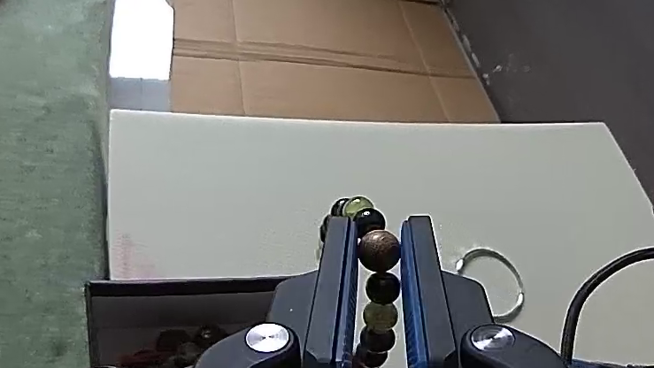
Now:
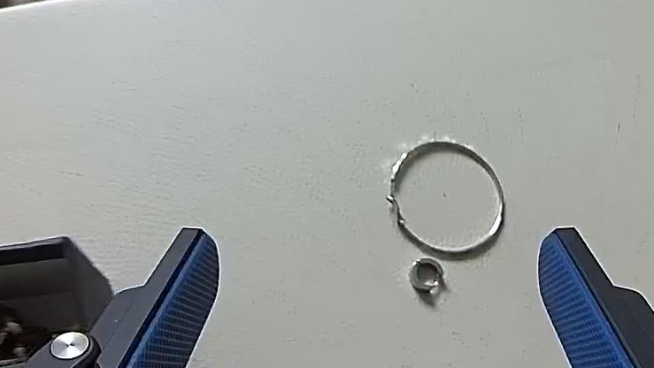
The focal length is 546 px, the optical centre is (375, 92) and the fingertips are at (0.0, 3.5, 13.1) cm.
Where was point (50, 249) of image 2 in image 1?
[268, 283]
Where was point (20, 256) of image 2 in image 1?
[241, 287]
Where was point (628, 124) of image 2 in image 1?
[599, 250]
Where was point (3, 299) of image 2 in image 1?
[218, 323]
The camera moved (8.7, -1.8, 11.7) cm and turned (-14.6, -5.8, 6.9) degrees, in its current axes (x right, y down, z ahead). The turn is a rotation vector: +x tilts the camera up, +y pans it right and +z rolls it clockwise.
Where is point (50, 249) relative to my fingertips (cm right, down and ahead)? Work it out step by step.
Match in image 1: (268, 283)
Lens distortion: too large to triangulate
Depth ≈ 12.3 cm
Right of the camera ≈ -8.7 cm
Down from the camera ≈ 4.2 cm
From the fingertips = (right, down, depth) − fingertips = (-8.7, 4.2, 12.3) − (0.0, 3.5, 13.1) = (-8.7, 0.7, -0.8) cm
Between the fingers? no
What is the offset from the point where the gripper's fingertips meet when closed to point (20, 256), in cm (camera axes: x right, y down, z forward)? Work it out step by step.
Match in image 1: (241, 287)
Lens distortion: too large to triangulate
Depth ≈ 12.1 cm
Right of the camera ≈ -9.7 cm
Down from the camera ≈ 4.5 cm
From the fingertips = (right, down, depth) − fingertips = (-9.7, 4.5, 12.1) − (0.0, 3.5, 13.1) = (-9.7, 1.0, -1.0) cm
Between the fingers? no
